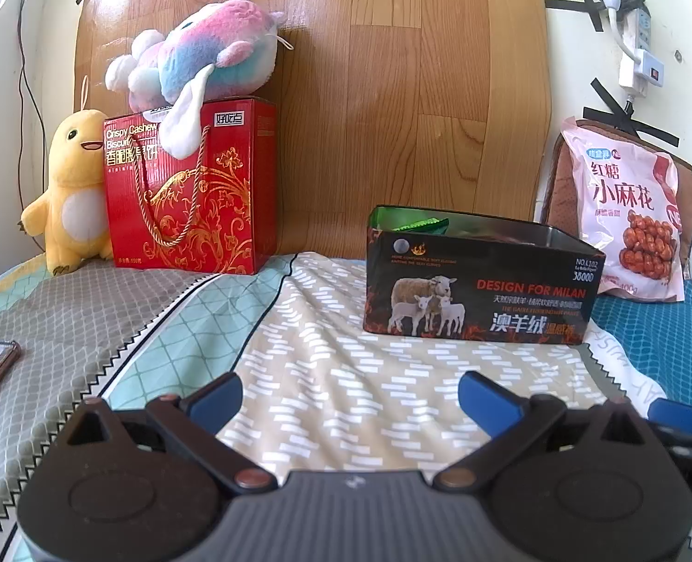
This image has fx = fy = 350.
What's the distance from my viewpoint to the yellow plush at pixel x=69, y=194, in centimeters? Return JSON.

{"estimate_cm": 33}

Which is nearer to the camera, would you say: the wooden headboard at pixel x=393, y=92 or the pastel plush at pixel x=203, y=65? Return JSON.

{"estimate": "pastel plush"}

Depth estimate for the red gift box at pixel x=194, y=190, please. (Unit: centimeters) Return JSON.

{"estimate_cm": 33}

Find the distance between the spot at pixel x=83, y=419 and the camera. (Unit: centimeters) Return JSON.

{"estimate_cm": 7}

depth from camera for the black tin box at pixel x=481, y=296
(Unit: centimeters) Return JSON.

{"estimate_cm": 25}

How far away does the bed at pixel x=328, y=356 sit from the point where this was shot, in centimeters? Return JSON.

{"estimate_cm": 23}

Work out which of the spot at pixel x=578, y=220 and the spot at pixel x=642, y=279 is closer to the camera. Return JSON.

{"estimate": "spot at pixel x=642, y=279"}

